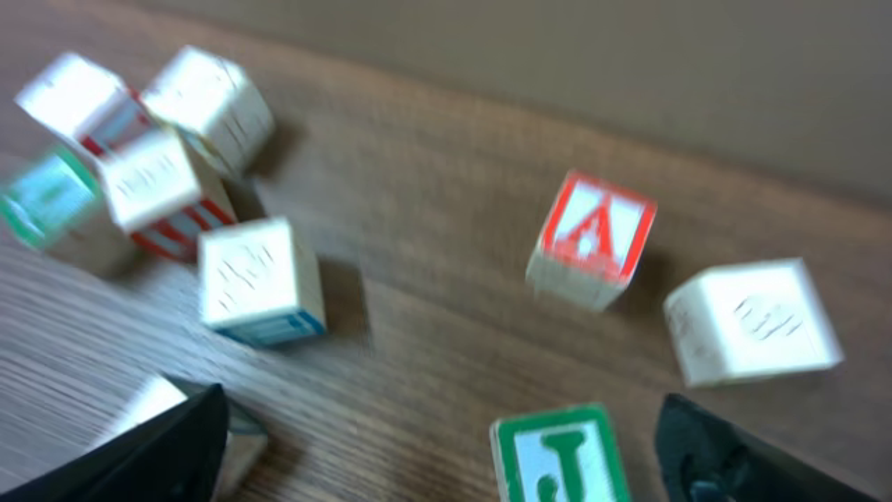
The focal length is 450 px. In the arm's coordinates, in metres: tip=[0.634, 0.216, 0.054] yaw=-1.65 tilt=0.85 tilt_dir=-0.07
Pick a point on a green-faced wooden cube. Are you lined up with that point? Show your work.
Green-faced wooden cube: pixel (555, 453)
Going straight down, the gripper lands at: (443, 428)
Gap right in the image ≈ 0.029 m
Gap up in the image ≈ -0.007 m
Image right, in the arm's axes = (cos(yaw), sin(yaw)) = (cos(-1.65), sin(-1.65)) = (-0.079, -0.997)
Image up, in the arm's axes = (-sin(yaw), cos(yaw)) = (0.997, -0.079)
Move = gap right × image right + gap up × image up = 0.029 × (-0.079, -0.997) + (-0.007) × (0.997, -0.079) = (-0.009, -0.028) m
New position = tip + move = (0.634, 0.216) + (-0.009, -0.028) = (0.625, 0.188) m
Length of the move = √((-0.009)² + (-0.028)²) = 0.029 m
Lined up (within 0.02 m)? 0.029 ≥ 0.02, so no
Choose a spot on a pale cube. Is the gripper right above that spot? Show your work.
Pale cube: pixel (750, 329)
Going straight down, the gripper lands at: (443, 428)
Gap right in the image ≈ 0.087 m
Gap up in the image ≈ 0.025 m
Image right, in the arm's axes = (cos(yaw), sin(yaw)) = (cos(-1.65), sin(-1.65)) = (-0.079, -0.997)
Image up, in the arm's axes = (-sin(yaw), cos(yaw)) = (0.997, -0.079)
Move = gap right × image right + gap up × image up = 0.087 × (-0.079, -0.997) + 0.025 × (0.997, -0.079) = (0.018, -0.089) m
New position = tip + move = (0.634, 0.216) + (0.018, -0.089) = (0.652, 0.127) m
Length of the move = √(0.018² + (-0.089)²) = 0.091 m
Lined up (within 0.02 m)? 0.091 ≥ 0.02, so no
